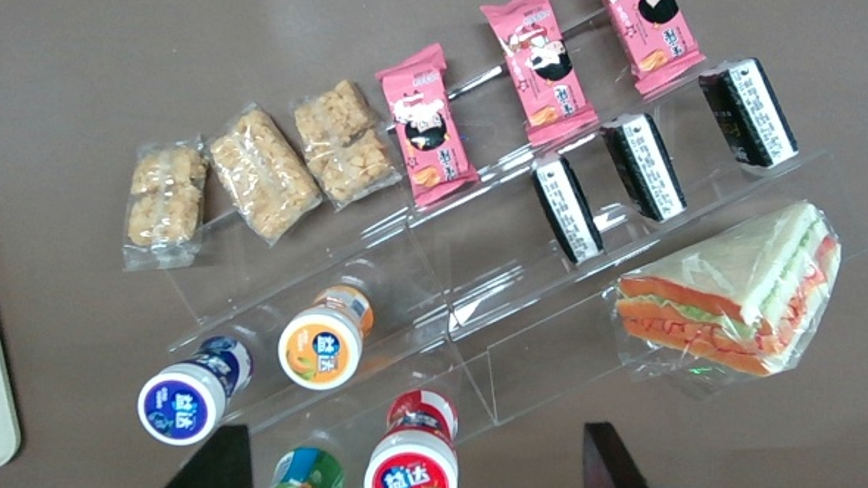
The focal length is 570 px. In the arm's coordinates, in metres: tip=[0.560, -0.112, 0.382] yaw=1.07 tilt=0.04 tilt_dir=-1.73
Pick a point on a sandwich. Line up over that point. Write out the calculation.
Sandwich: at (737, 300)
Where the gripper would land: (467, 231)
Error right in the picture ≈ 0.147 m
Error up in the picture ≈ -0.004 m
Picture right, in the arm's axes = (cos(yaw), sin(yaw)) = (cos(1.07), sin(1.07)) = (0.480, 0.877)
Picture up, in the arm's axes = (-sin(yaw), cos(yaw)) = (-0.877, 0.480)
Move = error right * picture right + error up * picture up = 0.147 * (0.480, 0.877) + (-0.004) * (-0.877, 0.480) = (0.074, 0.127) m
New position = tip + move = (0.560, -0.112) + (0.074, 0.127) = (0.634, 0.015) m
Length of the move = sqrt(0.074^2 + 0.127^2) = 0.147 m
Lined up before the move (within 0.02 m)? 0.147 >= 0.02, so no
